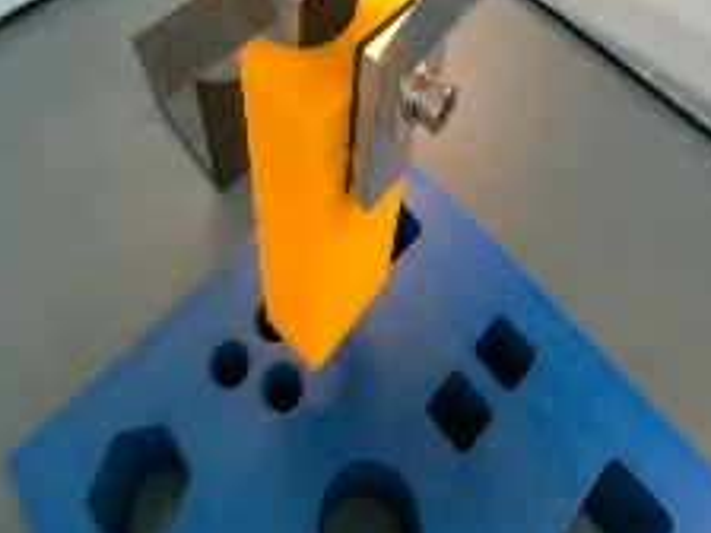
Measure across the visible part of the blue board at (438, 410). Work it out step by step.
Physical size ≈ 26.2 cm
Opposite edges: (61, 410), (652, 410)
Apparent size = 652 − 61 = 591 px
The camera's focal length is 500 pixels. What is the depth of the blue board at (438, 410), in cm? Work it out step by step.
Distance = focal length × physical size ÷ apparent size = 500 × 26.2 ÷ 591 = 22.2 cm
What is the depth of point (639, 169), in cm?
33.9
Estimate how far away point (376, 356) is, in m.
0.230
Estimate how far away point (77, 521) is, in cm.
20.1
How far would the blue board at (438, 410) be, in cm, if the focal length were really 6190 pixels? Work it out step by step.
Distance = focal length × physical size ÷ apparent size = 6190 × 26.2 ÷ 591 = 274.4 cm
